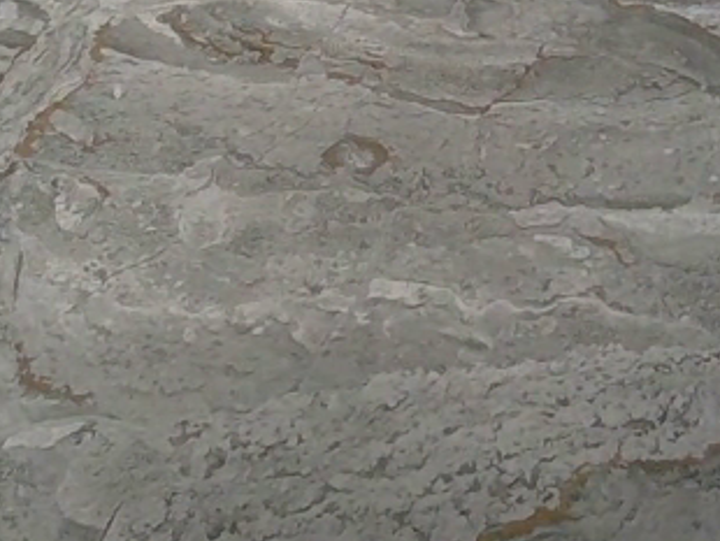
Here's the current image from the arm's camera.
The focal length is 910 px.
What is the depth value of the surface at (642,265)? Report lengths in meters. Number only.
0.184
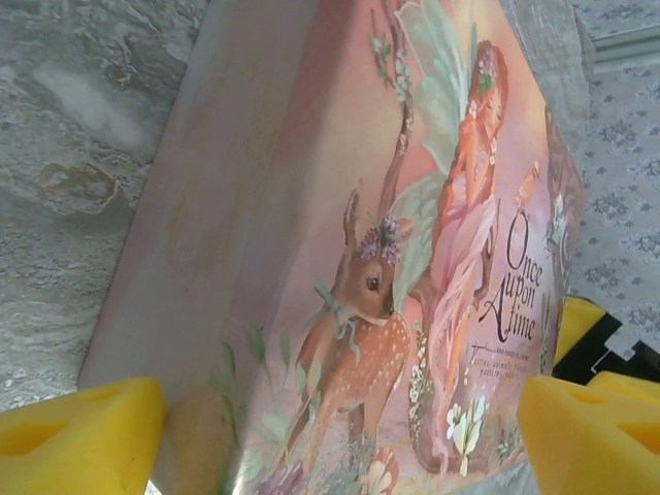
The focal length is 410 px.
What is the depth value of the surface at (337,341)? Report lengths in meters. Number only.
0.092
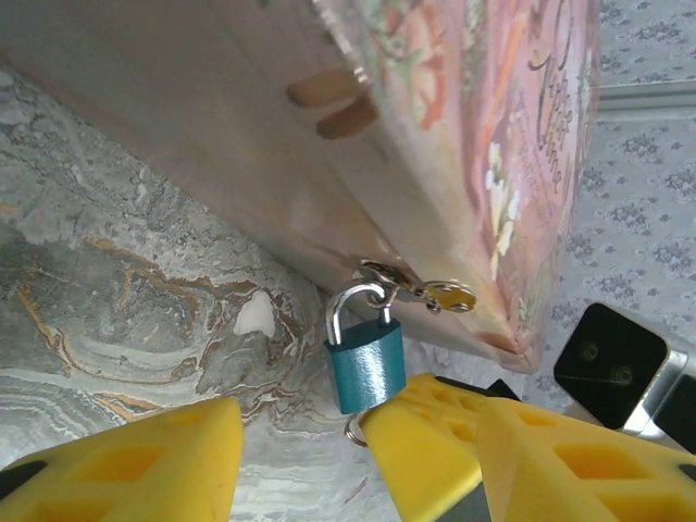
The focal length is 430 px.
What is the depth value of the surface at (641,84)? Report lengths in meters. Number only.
0.631
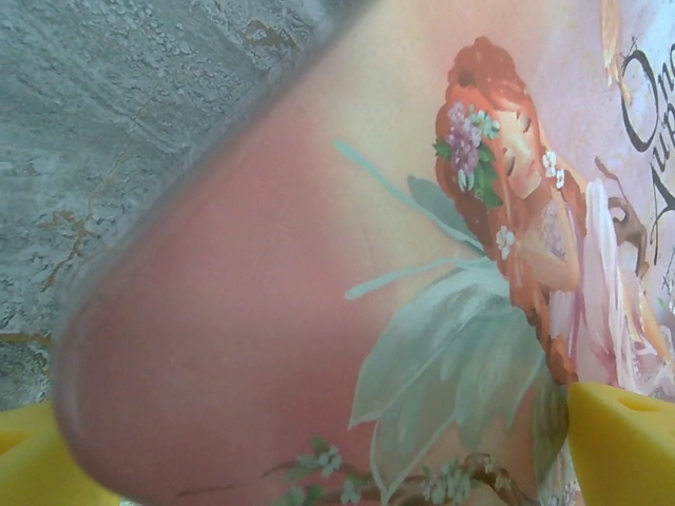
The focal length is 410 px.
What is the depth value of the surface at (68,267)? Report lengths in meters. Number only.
0.105
